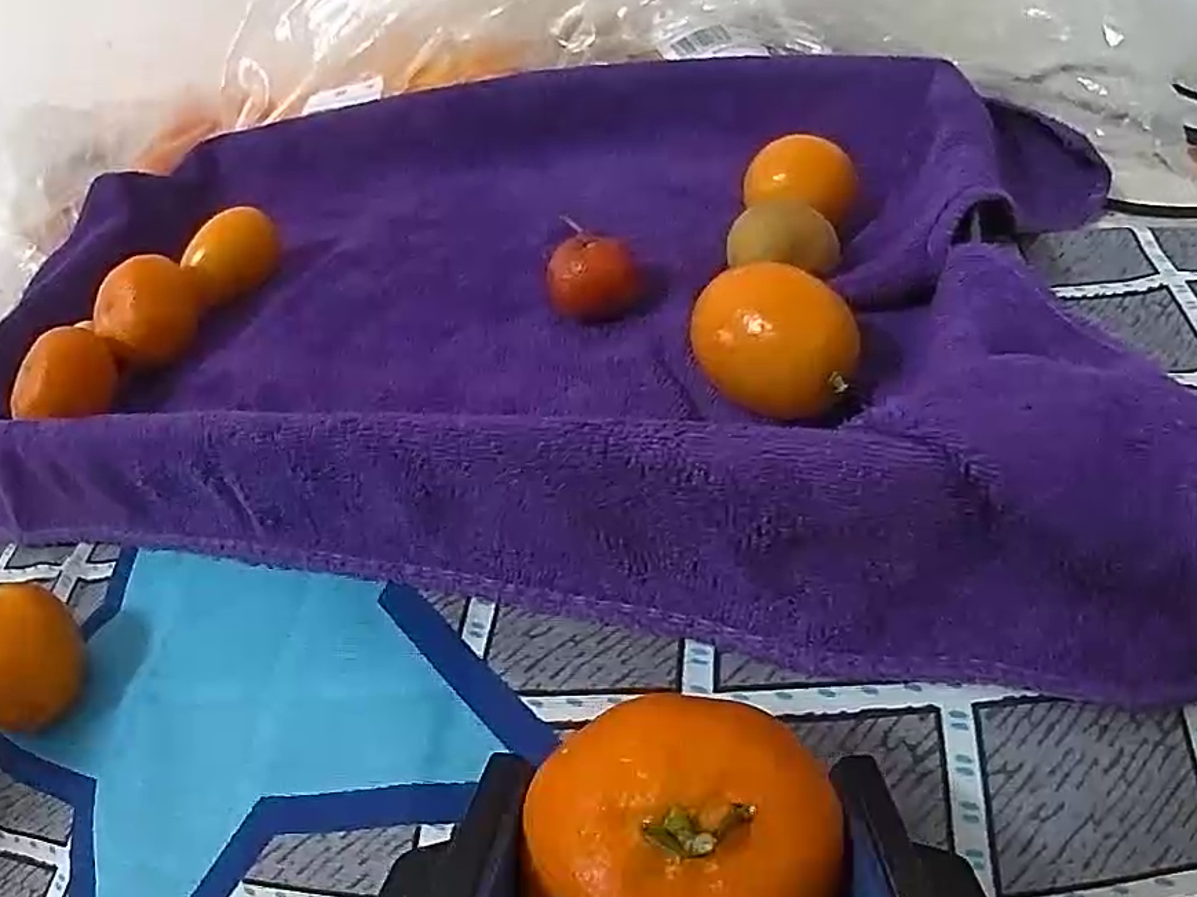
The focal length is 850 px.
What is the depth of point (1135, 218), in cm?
22.7
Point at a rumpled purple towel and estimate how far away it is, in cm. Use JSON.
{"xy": [529, 480], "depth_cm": 13.7}
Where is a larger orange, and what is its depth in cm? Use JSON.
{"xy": [773, 342], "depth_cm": 16.3}
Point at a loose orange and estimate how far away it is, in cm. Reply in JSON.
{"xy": [19, 655], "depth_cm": 14.4}
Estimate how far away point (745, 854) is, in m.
0.09
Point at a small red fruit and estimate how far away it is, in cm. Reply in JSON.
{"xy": [591, 276], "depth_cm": 20.3}
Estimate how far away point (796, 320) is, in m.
0.16
